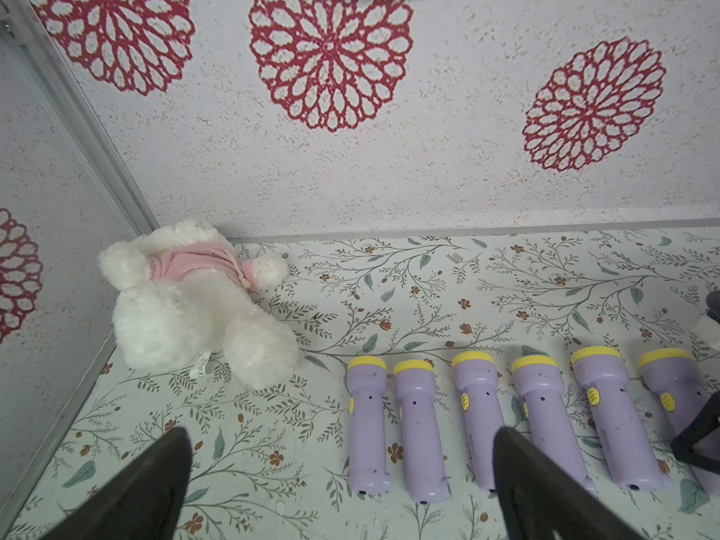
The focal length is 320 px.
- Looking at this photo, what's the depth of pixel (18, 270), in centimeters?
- That's 38.0 cm.
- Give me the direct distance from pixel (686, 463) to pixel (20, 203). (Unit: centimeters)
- approx 77.4 cm
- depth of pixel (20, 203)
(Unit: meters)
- The depth is 0.377 m.
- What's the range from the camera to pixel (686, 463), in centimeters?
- Roughly 31.1 cm from the viewpoint.
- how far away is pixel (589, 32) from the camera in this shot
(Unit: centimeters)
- About 38.5 cm.
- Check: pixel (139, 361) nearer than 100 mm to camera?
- no
